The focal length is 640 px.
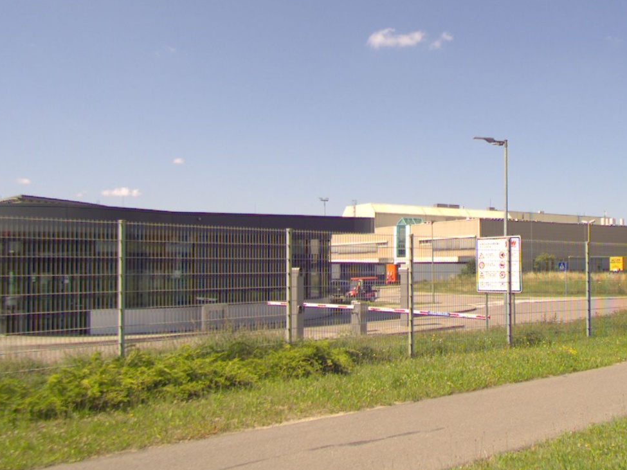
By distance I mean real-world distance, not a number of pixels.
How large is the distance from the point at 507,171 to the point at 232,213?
11710 mm

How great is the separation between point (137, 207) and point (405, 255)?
600 inches

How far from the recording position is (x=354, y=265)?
398 inches

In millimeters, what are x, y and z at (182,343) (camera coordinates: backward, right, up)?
(-8683, -1711, -1383)

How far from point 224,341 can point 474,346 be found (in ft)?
16.0

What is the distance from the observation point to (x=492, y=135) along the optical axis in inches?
734

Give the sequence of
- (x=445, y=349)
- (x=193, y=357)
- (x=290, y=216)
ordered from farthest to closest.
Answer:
(x=290, y=216) > (x=445, y=349) > (x=193, y=357)

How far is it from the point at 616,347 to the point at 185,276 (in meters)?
7.71

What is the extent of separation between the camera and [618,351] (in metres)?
10.6

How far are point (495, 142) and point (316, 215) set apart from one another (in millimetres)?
11189

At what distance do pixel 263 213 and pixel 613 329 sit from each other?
53.2 ft

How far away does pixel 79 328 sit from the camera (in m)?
24.6

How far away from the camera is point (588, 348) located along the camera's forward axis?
11162 mm

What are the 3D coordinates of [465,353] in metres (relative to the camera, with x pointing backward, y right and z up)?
(-10.15, 2.47, -1.86)

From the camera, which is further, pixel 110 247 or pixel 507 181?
pixel 507 181

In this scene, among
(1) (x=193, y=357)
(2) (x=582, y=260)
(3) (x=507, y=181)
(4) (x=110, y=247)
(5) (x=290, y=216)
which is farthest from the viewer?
(5) (x=290, y=216)

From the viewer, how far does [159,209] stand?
2394 cm

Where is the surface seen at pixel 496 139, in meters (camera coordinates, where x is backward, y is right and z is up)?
(-18.70, 5.49, 2.74)

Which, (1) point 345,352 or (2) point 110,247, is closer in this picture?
(2) point 110,247

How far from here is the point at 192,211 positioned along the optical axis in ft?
81.3

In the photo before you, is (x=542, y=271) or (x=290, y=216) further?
(x=290, y=216)

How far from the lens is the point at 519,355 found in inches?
401

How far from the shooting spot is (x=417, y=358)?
10302mm
